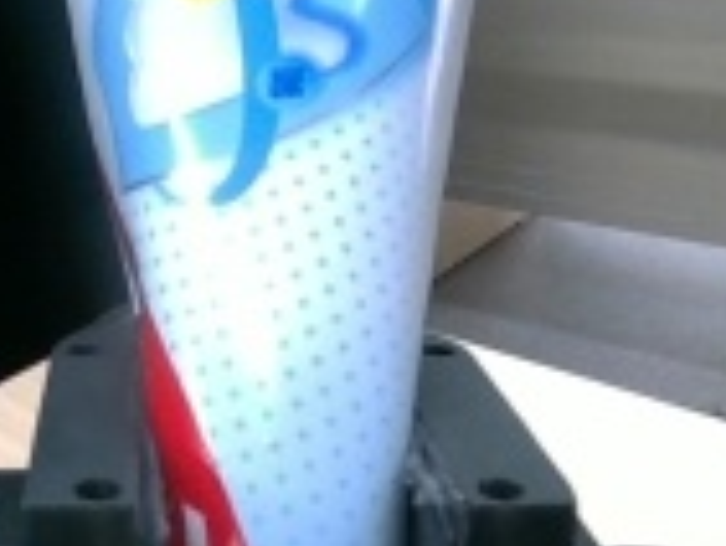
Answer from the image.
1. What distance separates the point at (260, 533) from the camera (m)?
It's about 0.081 m away.
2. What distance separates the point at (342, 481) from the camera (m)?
It's about 0.082 m away.
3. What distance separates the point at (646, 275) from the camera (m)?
It's about 1.645 m away.
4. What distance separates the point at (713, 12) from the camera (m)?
It's about 1.432 m away.
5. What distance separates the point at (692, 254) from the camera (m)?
It's about 1.592 m away.
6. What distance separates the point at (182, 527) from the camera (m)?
It's about 0.082 m away.
